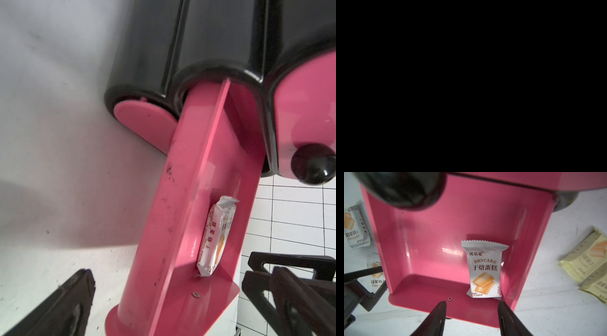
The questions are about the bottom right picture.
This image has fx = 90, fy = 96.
To bring the tool in line with the pink drawer @ (452, 250), nudge it left.
To point straight at the pink drawer @ (452, 250), the robot's hand shifts in its camera picture up.
In camera coordinates, the pink drawer @ (452, 250) has a depth of 14.8 centimetres.
